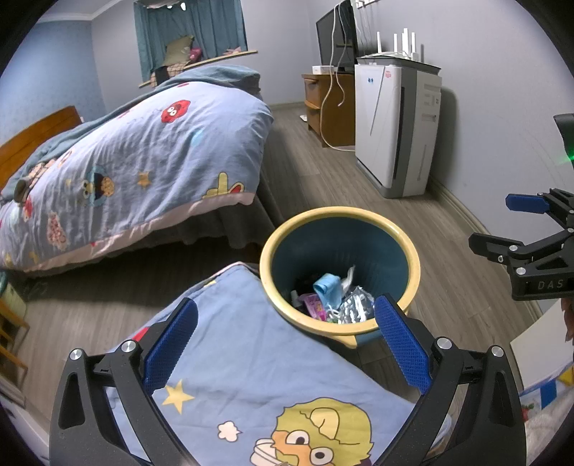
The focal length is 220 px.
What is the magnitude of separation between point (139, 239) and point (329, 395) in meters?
0.53

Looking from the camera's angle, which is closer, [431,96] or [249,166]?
[249,166]

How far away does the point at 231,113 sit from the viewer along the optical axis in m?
0.37

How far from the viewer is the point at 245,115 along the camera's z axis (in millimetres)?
368

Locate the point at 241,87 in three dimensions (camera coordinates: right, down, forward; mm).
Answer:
(-135, -442, 534)

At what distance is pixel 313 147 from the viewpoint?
4.502ft

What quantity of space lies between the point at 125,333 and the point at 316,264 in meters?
0.64

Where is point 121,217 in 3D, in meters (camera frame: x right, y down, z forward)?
(-0.437, -0.051, 0.462)

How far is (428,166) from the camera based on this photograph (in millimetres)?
789

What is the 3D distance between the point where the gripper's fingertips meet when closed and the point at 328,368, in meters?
0.18

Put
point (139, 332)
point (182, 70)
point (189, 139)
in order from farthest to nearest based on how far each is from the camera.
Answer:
point (182, 70)
point (189, 139)
point (139, 332)

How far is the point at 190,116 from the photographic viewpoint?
380mm

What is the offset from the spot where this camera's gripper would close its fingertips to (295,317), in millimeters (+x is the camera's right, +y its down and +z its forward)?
(11, 69, 142)

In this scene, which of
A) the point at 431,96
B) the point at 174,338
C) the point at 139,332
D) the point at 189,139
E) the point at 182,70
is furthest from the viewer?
the point at 182,70

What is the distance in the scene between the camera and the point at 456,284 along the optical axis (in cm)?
53.6

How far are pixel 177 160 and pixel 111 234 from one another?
1.041 ft

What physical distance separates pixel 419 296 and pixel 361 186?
59.4cm

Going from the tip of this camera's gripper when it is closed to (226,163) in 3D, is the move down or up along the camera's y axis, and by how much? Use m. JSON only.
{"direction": "up", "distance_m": 0.159}

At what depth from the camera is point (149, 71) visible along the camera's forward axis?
186.2 cm

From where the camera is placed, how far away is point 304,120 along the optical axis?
1.94 meters

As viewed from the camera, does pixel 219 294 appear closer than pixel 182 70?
Yes

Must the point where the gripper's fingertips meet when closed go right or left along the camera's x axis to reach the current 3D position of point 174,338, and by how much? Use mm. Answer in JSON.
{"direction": "left", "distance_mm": 49}

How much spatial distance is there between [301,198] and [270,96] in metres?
2.30

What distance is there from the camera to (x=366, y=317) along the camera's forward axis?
40.0 centimetres

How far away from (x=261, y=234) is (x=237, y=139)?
0.29 m

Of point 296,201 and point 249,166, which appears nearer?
point 249,166

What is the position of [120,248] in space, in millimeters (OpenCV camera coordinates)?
(-510, 37, 537)
